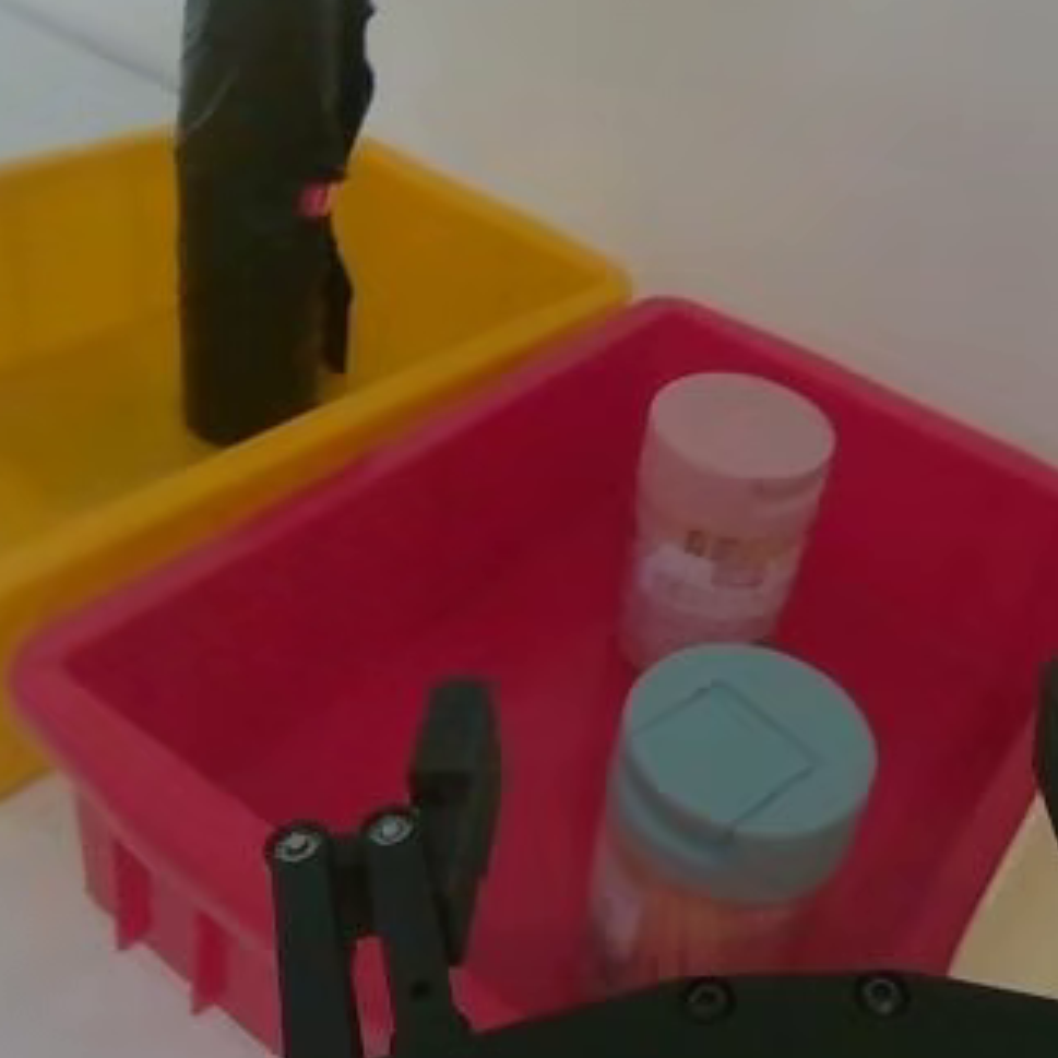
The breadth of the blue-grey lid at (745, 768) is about 0.047m.
